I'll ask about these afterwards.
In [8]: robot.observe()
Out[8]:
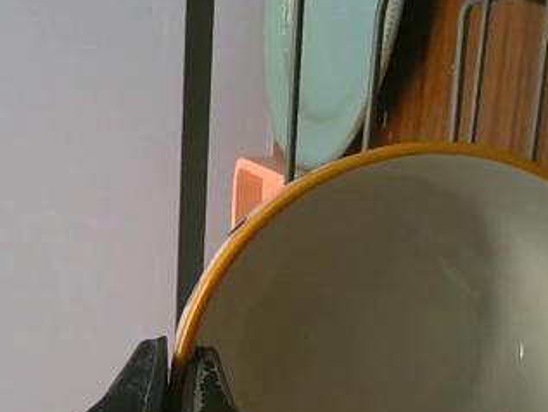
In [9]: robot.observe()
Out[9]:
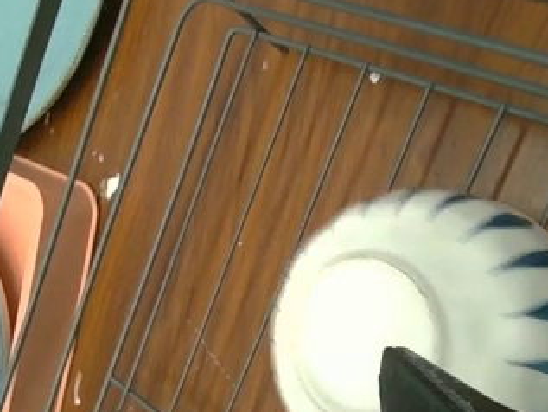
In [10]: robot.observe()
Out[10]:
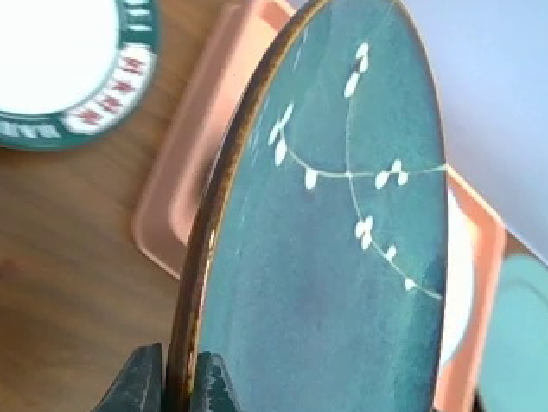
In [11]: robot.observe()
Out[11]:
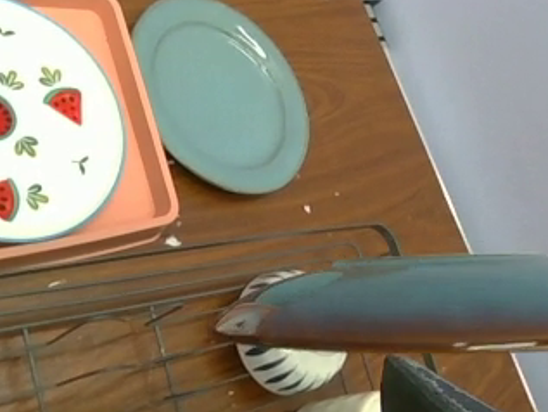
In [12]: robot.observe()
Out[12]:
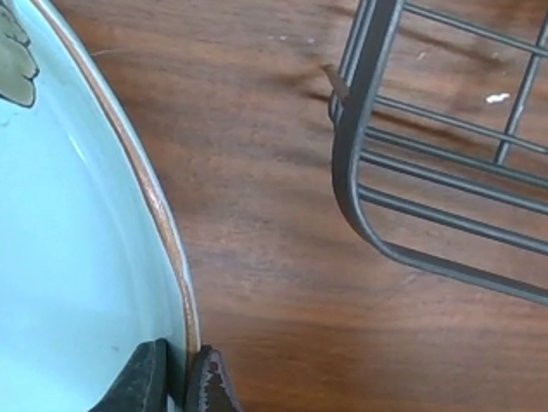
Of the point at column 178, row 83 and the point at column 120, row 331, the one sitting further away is the point at column 178, row 83.
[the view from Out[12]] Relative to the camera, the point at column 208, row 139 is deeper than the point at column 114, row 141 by 10.3 cm.
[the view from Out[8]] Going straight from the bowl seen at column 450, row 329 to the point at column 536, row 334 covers 2.0 cm.
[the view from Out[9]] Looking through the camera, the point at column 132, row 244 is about 38.2 cm away.
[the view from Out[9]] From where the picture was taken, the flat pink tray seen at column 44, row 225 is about 37.1 cm away.
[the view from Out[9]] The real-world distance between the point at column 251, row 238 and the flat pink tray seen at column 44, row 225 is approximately 12.3 cm.
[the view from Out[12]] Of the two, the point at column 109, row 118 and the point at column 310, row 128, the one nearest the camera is the point at column 109, row 118.
